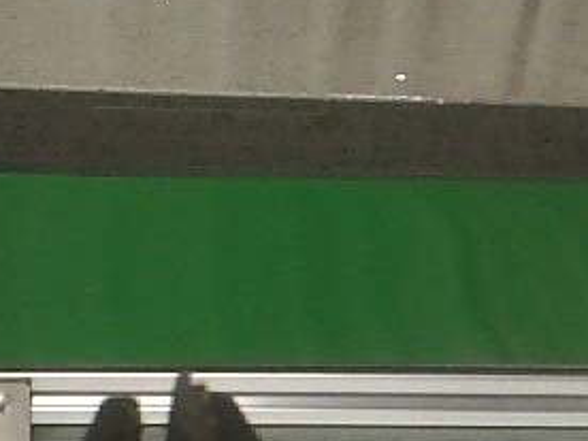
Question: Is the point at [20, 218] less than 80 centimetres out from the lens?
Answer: yes

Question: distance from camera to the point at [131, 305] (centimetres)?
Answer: Depth: 36.1 centimetres.

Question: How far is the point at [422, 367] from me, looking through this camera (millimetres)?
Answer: The camera is 346 millimetres from the point at [422, 367].

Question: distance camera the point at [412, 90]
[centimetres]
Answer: Around 53.1 centimetres.

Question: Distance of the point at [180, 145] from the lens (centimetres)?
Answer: About 50.8 centimetres from the camera.

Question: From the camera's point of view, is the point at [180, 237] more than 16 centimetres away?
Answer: yes

